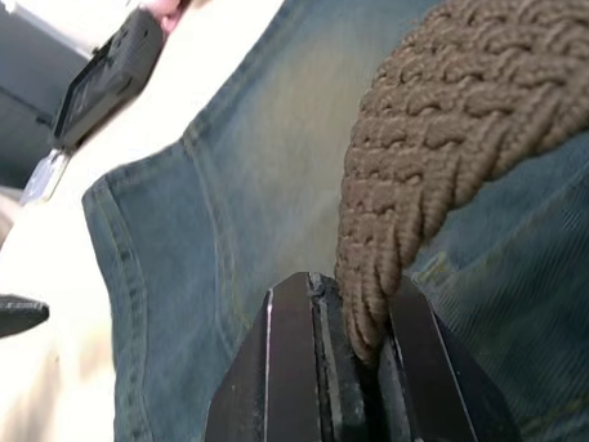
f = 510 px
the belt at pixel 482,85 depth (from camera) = 2.5 inches.
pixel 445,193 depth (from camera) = 2.4 inches.
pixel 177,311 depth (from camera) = 10.7 inches.
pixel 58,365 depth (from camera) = 14.8 inches.
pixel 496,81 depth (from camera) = 2.4 inches.
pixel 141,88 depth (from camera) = 22.1 inches.
